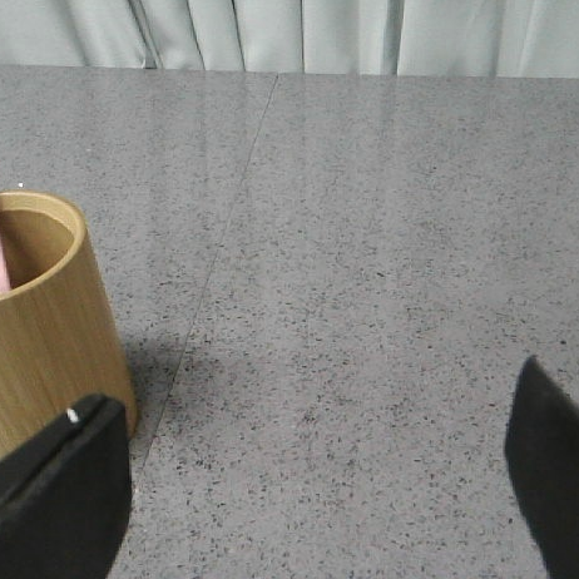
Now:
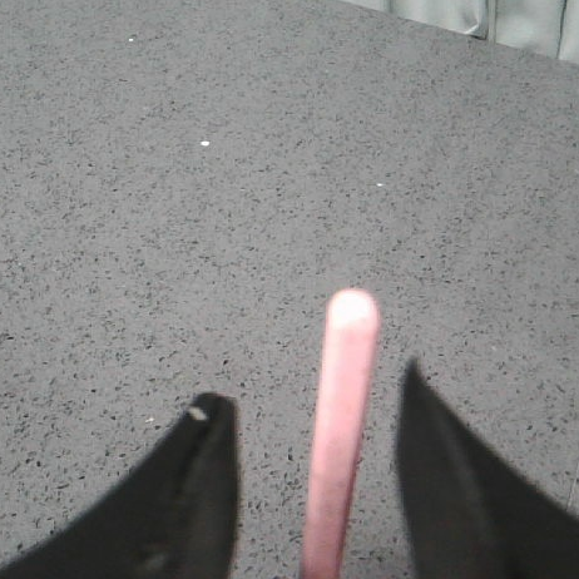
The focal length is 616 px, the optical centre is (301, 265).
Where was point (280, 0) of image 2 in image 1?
[1, 72]
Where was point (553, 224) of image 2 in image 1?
[204, 146]
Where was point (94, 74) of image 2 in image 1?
out of view
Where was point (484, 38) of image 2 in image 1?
[154, 67]
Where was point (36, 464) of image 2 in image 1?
out of view
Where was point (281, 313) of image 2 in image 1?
hidden
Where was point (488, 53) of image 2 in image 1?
[159, 76]
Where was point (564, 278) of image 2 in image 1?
[212, 168]
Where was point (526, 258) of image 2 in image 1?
[188, 164]
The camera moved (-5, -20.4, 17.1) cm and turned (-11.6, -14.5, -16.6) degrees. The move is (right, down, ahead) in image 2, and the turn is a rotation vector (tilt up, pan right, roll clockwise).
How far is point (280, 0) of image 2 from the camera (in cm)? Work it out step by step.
Same point in image 1: (1, 72)
Lens distortion: small
Without the rotation = (1, 72) rotated by (11.6, 14.5, 16.6) degrees = (240, -114)
Parallax in y = -114 - 0 = -114 px
Pixels from centre = -114 - 265 = -379 px
Depth = (focal length × move down - pixels from centre × move ahead) / parallax = (616 × (-20.4) - (-379) × 17.1) / (-114) = (-12566.4 - (-6480.9)) / (-114) = -6085.5 / (-114) = 53.4 cm
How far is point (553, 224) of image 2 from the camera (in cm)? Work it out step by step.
Same point in image 1: (204, 146)
Lens distortion: small
Without the rotation = (204, 146) rotated by (11.6, 14.5, 16.6) degrees = (418, 9)
Parallax in y = 9 - 224 = -215 px
Pixels from centre = 9 - 265 = -256 px
Depth = (focal length × move down - pixels from centre × move ahead) / parallax = (616 × (-20.4) - (-256) × 17.1) / (-215) = (-12566.4 - (-4377.6)) / (-215) = -8188.8 / (-215) = 38.1 cm
